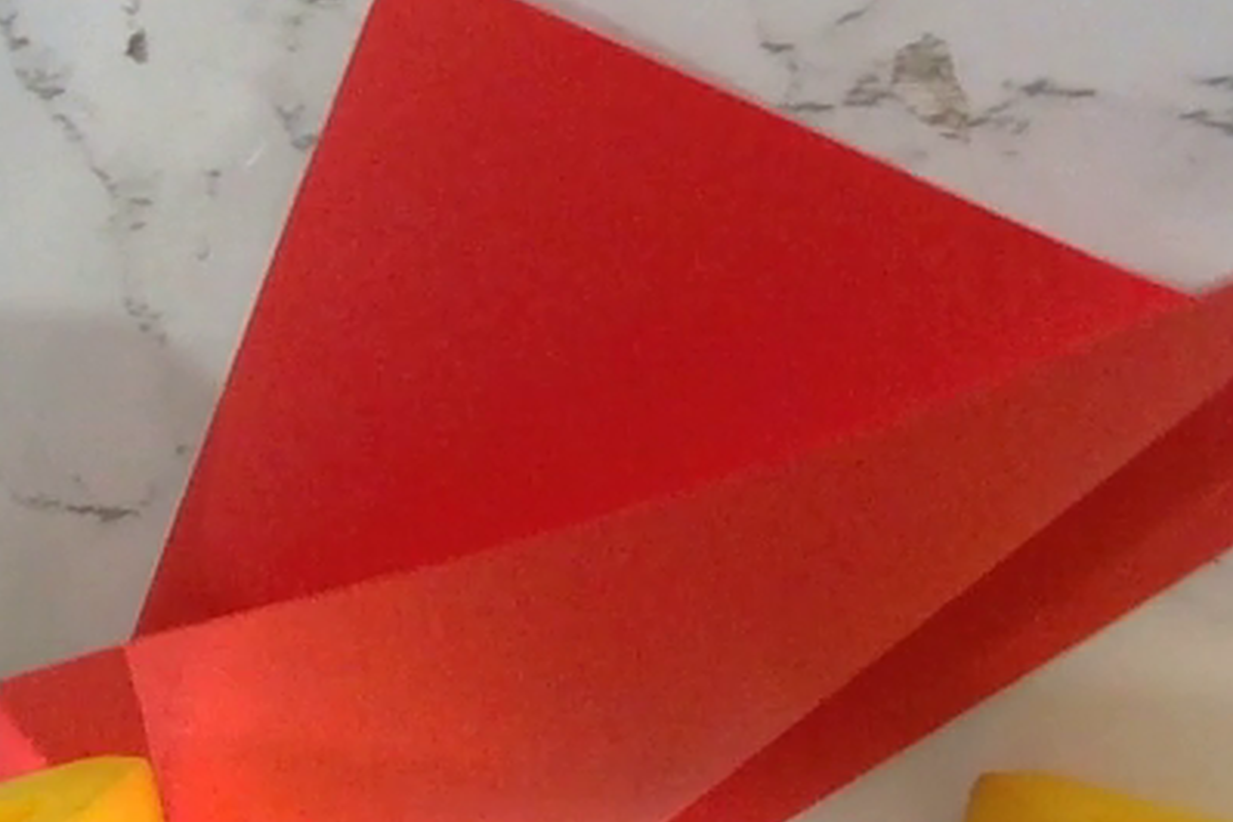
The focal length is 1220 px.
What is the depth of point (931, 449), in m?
0.08
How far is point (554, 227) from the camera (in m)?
0.10
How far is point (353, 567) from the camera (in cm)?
11.3
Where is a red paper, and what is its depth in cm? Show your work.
Location: (665, 455)
Opposite edges: (369, 29), (831, 790)
Apparent size = √((831 − 369)² + (790 − 29)²) = 890 px
Real size ≈ 7.6 cm
Depth = focal length × real size / apparent size = 1220 × 7.6 / 890 = 10.4 cm
